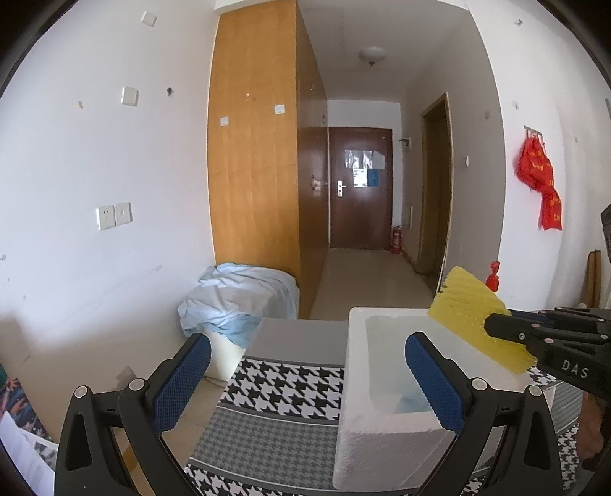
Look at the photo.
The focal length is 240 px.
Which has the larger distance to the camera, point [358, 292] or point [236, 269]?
Point [358, 292]

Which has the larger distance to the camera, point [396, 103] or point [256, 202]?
Point [396, 103]

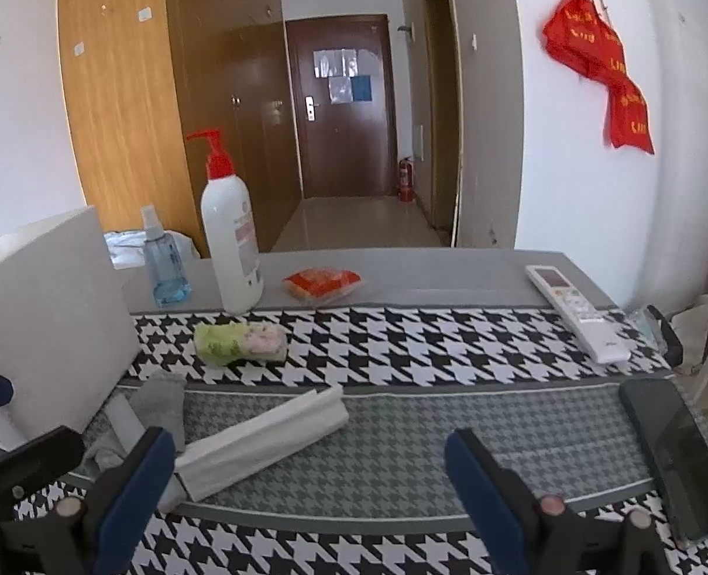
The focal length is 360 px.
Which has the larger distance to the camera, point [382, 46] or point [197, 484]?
Point [382, 46]

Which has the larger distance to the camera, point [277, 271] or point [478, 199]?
Point [478, 199]

